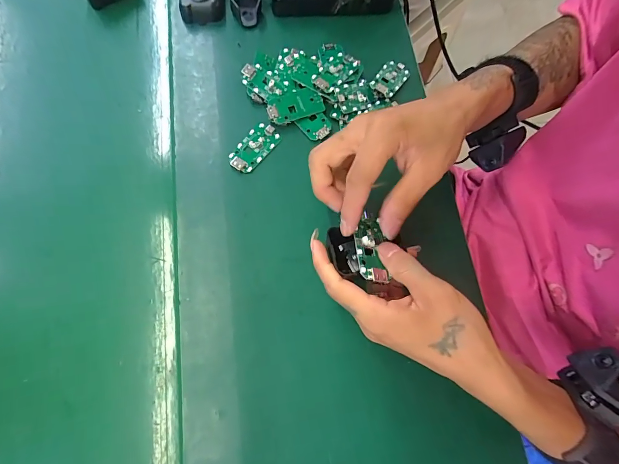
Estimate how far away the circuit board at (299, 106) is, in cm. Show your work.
Endpoints: (267, 114), (321, 96)
Actual span: about 6.3 cm
Span in the image = sqrt((321 - 267)^2 + (114 - 96)^2) = 57 px
Focal length: about 320 px
Distance from the camera = focal length * actual span / span in the image = 320 * 6.3 / 57 = 35.4 cm
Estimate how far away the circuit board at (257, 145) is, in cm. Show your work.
Endpoints: (274, 127), (234, 169)
Actual span: about 6.3 cm
Span in the image = sqrt((274 - 234)^2 + (169 - 127)^2) = 58 px
Distance from the camera = focal length * actual span / span in the image = 320 * 6.3 / 58 = 34.8 cm
